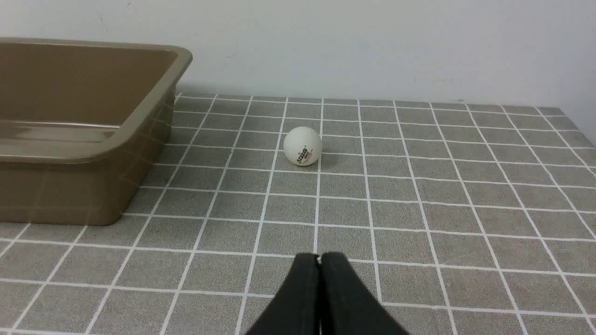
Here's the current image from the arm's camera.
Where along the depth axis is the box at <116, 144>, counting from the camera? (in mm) 303 mm
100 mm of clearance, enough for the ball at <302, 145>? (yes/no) Yes
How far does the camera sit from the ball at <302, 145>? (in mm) 438 mm
